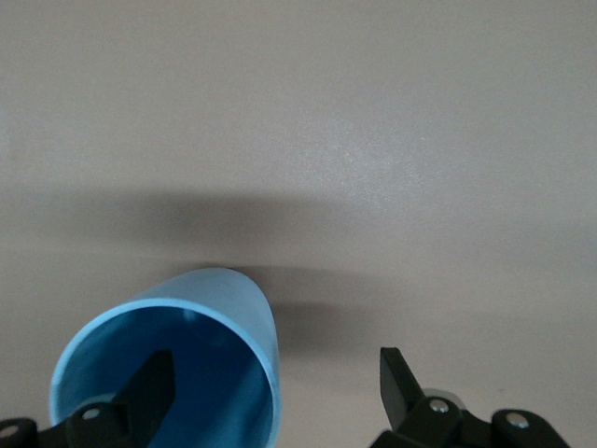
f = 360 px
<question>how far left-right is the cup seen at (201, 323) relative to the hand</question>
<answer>Left by 50 mm.</answer>
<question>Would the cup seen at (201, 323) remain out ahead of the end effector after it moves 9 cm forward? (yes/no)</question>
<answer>No.</answer>
